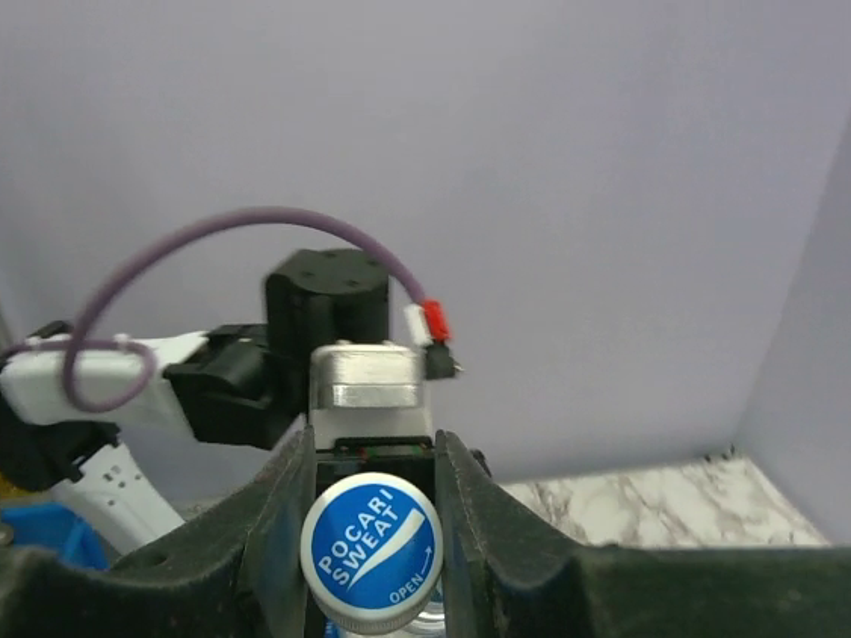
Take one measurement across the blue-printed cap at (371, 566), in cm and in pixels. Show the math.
Actual span ≈ 2.8 cm
Opposite edges: (371, 473), (371, 634)
Span in the image = 634 - 473 = 161 px
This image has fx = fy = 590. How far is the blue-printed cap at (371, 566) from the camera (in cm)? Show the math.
Distance = focal length * actual span / span in the image = 590 * 2.8 / 161 = 10.3 cm
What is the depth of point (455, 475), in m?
0.11
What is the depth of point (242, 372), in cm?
36.8
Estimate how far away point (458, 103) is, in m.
0.64
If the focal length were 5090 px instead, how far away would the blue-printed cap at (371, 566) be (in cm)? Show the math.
Distance = focal length * actual span / span in the image = 5090 * 2.8 / 161 = 88.5 cm
